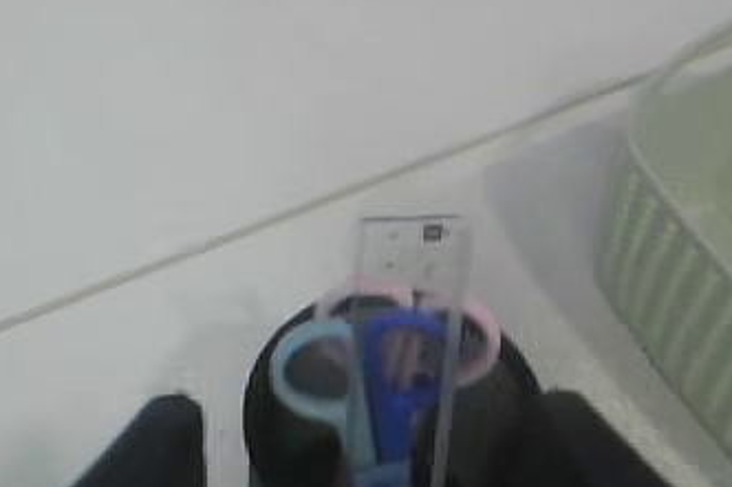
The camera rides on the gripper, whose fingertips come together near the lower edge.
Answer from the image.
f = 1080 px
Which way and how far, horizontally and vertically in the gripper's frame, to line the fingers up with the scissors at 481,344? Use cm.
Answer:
Move the gripper 3.3 cm right and 7.5 cm down.
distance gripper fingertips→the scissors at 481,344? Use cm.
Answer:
Close to 17.9 cm.
